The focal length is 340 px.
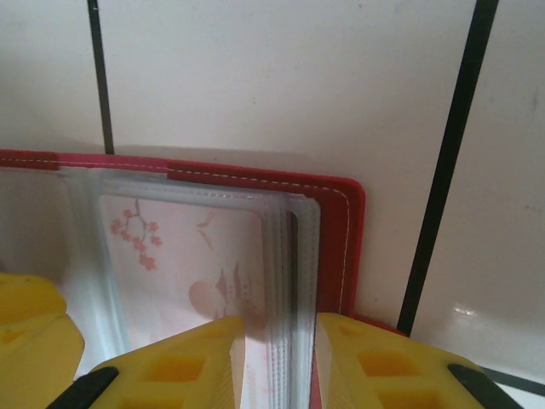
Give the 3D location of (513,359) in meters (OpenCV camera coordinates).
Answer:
(0.063, 0.039, 0.087)

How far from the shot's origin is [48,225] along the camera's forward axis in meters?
0.124

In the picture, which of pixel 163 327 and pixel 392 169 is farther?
pixel 163 327

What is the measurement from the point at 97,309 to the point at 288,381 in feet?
0.251

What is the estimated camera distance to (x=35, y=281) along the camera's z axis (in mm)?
109

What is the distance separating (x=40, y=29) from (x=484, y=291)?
0.149 meters

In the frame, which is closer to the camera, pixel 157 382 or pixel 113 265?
pixel 157 382

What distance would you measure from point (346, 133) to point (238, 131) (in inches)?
1.15

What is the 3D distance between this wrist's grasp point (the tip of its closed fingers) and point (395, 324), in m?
0.033

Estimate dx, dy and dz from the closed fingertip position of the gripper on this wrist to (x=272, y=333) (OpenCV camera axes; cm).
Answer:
(-0.2, 0.3, 0.6)

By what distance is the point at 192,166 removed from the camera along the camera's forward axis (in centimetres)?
10.0

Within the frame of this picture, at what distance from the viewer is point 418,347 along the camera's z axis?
6.8 cm

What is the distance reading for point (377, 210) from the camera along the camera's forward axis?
8.6 cm

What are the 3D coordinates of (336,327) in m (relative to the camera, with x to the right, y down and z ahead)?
(0.015, 0.028, 0.079)

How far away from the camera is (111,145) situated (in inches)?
4.31

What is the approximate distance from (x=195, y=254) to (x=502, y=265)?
0.079 metres

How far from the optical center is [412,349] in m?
0.067

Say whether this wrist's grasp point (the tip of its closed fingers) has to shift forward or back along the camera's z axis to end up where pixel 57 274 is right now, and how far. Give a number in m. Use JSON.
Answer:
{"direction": "forward", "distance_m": 0.038}

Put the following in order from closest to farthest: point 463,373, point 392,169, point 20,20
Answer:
point 463,373 < point 392,169 < point 20,20

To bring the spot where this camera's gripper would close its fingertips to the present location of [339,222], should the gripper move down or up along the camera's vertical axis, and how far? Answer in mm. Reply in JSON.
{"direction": "up", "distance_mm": 31}

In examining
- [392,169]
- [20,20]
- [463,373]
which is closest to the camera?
[463,373]

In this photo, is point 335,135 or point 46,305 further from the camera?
point 46,305

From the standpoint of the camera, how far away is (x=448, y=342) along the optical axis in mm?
92

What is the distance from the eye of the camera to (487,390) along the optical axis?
0.178 feet

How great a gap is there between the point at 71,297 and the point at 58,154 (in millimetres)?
56

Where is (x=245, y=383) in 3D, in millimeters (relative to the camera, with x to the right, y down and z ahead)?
(-9, 56, 108)

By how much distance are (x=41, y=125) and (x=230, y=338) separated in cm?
10.2
